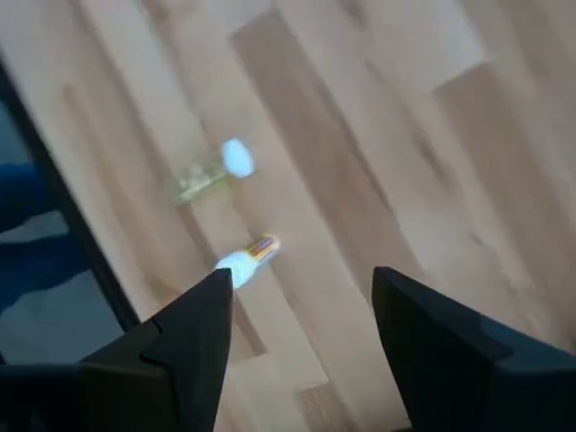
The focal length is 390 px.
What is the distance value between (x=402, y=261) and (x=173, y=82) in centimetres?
20.9

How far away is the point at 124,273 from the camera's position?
1.060 feet

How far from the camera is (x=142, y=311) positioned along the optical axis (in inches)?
12.80

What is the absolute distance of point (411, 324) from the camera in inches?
3.30

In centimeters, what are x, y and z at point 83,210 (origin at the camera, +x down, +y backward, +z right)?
(-0.5, -32.3, -17.5)

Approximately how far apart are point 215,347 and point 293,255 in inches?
7.95

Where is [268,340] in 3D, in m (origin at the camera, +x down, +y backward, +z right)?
(0.096, -0.301, -0.016)

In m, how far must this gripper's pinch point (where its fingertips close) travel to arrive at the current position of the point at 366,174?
0.17

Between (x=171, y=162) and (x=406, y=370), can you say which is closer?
(x=406, y=370)

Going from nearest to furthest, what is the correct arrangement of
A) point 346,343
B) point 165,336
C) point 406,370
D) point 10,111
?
point 165,336 < point 406,370 < point 346,343 < point 10,111

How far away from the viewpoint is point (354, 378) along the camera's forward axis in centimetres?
28.8

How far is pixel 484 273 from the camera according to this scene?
0.834 feet

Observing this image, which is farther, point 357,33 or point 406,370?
point 357,33

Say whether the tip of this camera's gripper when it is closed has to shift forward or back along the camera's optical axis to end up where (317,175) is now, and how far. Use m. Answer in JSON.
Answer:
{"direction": "forward", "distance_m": 0.160}

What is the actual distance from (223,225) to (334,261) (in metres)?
0.09

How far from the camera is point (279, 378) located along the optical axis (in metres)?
0.30

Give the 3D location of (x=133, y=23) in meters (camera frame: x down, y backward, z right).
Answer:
(-0.144, -0.284, -0.116)

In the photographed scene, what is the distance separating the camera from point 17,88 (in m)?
0.32

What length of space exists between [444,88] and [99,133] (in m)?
0.26

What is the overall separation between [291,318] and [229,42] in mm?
204

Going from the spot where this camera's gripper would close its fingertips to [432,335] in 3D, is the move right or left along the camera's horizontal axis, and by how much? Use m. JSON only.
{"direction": "right", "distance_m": 0.022}

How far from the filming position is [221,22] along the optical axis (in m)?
0.27

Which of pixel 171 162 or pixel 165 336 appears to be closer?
pixel 165 336

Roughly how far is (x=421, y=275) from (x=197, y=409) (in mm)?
220

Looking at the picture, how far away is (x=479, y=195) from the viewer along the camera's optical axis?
0.25 meters

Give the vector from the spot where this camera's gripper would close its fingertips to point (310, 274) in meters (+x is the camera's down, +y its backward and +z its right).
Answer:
(0.023, -0.174, 0.010)

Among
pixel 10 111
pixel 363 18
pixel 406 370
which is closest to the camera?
pixel 406 370
